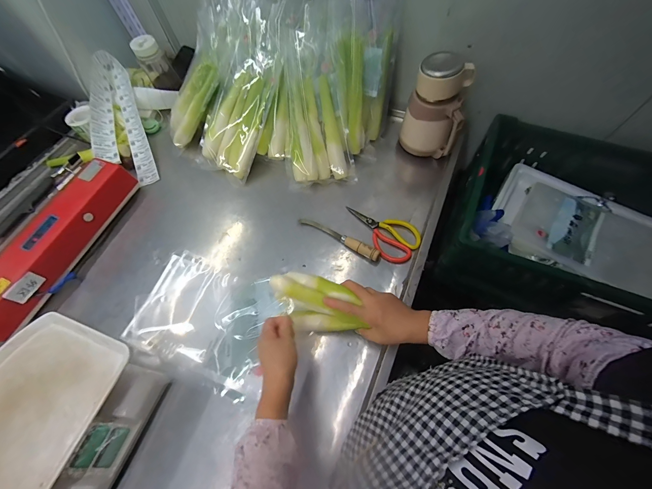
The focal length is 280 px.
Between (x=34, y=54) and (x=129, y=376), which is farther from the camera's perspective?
(x=34, y=54)

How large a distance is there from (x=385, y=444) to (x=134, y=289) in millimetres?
605

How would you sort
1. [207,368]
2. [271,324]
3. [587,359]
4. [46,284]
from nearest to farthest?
[587,359]
[271,324]
[207,368]
[46,284]

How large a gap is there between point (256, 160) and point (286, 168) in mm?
91

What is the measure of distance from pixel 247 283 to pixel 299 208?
22.0cm

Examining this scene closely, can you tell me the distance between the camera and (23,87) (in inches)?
40.06

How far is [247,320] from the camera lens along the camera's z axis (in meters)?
0.56

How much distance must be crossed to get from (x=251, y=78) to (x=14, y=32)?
2.764 feet

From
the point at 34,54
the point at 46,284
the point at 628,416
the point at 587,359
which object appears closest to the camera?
the point at 628,416

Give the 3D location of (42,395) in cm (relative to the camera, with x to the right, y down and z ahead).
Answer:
(-43.1, 23.0, 42.2)

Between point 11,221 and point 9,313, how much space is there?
0.686 ft

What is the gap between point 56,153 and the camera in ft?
2.72

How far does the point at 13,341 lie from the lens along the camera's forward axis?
1.536 feet

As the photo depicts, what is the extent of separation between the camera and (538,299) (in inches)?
24.02

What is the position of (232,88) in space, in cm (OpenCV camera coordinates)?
(-24.3, -40.2, 71.7)

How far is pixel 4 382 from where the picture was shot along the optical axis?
0.43 meters

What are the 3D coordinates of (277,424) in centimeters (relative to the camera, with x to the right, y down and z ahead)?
(-6.2, 23.4, 36.1)

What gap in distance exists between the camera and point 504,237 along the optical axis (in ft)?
1.98

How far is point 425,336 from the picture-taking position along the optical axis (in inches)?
17.05

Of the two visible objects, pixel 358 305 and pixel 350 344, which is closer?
pixel 358 305

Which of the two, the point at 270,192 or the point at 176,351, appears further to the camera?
the point at 270,192

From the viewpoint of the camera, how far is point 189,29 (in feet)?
3.10

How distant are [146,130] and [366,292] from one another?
82.1 cm
